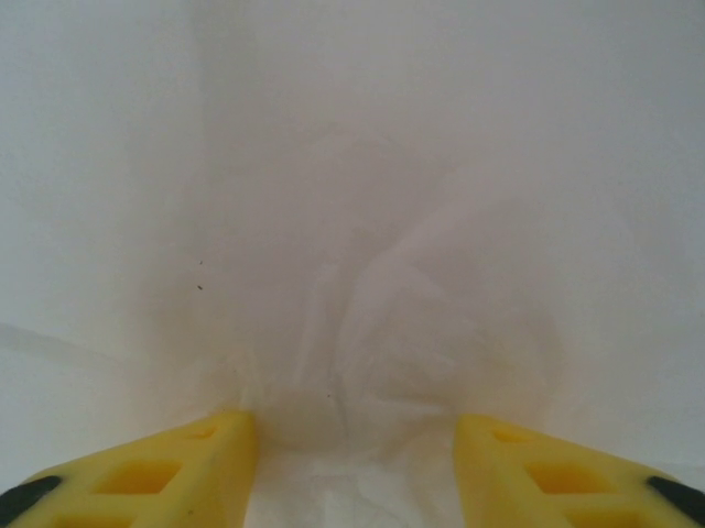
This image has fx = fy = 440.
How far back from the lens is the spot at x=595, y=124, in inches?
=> Roughly 3.3 inches.
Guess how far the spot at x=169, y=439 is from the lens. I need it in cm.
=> I'd estimate 7.7 centimetres.
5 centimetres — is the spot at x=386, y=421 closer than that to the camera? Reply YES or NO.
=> NO
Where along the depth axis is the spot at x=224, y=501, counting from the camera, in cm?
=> Around 7.5 centimetres.
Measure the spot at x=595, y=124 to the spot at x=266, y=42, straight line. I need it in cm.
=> About 6.6 centimetres, straight-line.
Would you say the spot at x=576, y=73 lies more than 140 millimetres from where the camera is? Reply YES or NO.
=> NO
